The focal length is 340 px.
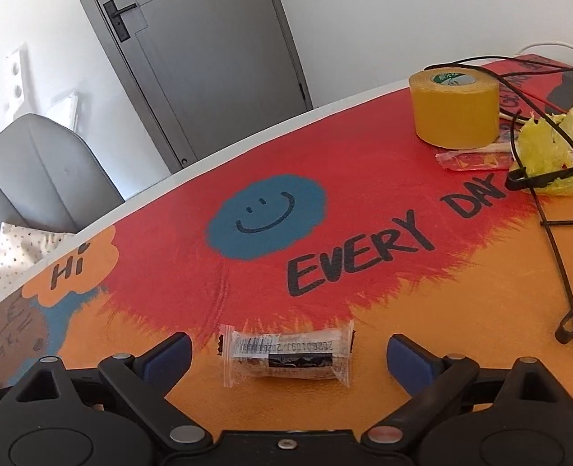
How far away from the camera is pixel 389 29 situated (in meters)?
0.808

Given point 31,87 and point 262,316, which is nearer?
point 262,316

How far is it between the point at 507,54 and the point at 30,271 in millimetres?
850

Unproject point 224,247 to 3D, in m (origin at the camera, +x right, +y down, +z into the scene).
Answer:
(-0.044, 0.010, 0.238)

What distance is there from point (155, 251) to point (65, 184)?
1.920ft

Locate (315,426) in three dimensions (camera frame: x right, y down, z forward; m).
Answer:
(0.013, 0.086, 0.133)

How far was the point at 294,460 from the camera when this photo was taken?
4.8 cm

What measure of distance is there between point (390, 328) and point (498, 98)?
0.205 metres

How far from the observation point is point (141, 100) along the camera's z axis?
57.06 inches

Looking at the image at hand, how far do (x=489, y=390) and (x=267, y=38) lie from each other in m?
1.753

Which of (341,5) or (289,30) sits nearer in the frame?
(341,5)

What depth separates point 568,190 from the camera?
6.75 inches

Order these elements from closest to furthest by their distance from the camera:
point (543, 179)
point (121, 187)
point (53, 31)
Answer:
point (543, 179)
point (53, 31)
point (121, 187)

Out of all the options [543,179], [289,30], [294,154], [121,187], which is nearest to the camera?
[543,179]

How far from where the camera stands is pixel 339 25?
105.7cm

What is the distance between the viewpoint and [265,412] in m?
0.144

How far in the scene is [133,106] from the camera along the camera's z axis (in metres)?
1.448

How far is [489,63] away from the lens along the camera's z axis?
0.364m

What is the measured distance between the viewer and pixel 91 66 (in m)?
1.256

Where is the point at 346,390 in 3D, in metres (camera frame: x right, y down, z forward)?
(0.028, 0.072, 0.142)

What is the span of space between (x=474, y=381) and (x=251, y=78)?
1.745 metres

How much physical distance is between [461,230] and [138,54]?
1.617 m

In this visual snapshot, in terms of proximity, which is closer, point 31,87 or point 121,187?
point 31,87
